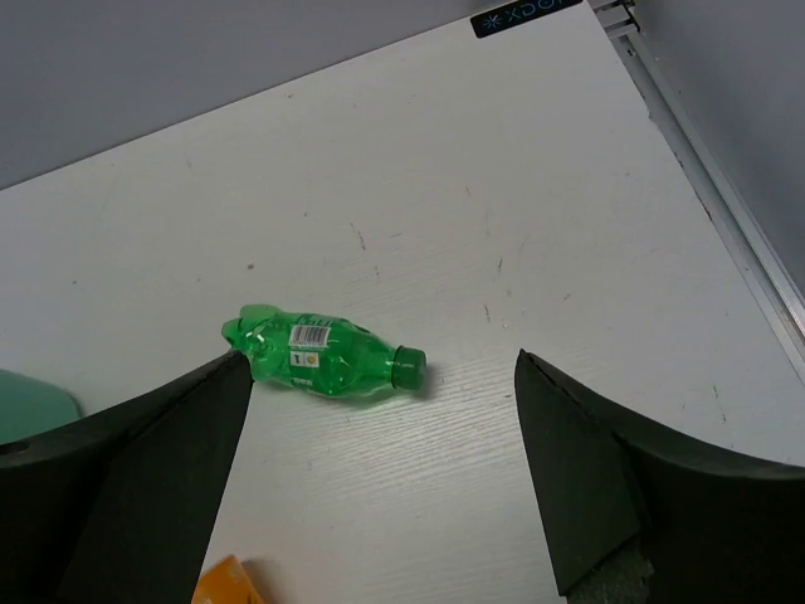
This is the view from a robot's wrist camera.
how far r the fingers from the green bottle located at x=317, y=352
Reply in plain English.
Distance is 0.21m.
